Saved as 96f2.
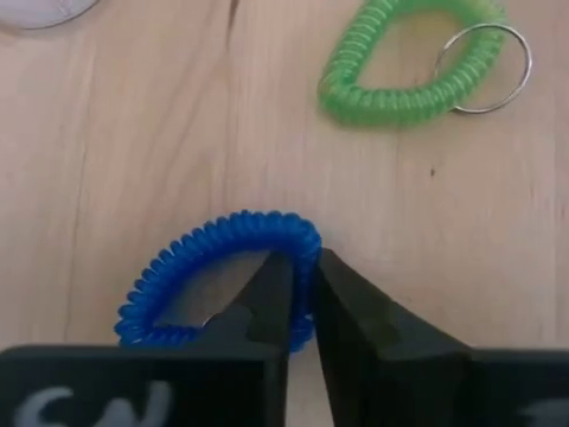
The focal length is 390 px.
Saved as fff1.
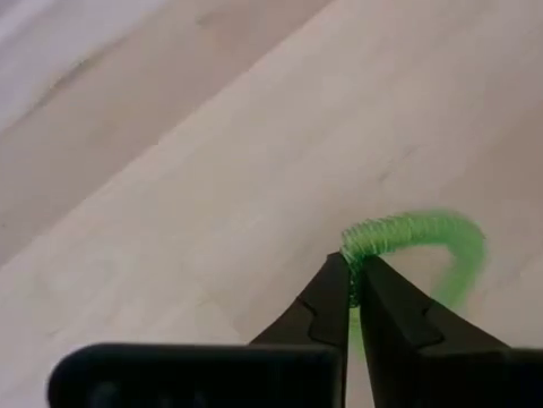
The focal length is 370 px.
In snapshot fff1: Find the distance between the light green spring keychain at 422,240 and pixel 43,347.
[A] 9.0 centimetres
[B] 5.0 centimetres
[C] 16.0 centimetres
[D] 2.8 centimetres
C
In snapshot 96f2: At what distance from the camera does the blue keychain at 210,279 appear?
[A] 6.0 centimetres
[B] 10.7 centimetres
B
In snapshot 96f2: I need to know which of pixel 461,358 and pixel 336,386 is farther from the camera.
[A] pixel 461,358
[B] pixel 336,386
B
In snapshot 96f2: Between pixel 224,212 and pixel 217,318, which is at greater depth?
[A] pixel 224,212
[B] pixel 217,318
A
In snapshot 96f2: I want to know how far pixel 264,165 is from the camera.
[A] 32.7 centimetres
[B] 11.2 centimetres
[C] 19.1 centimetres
B
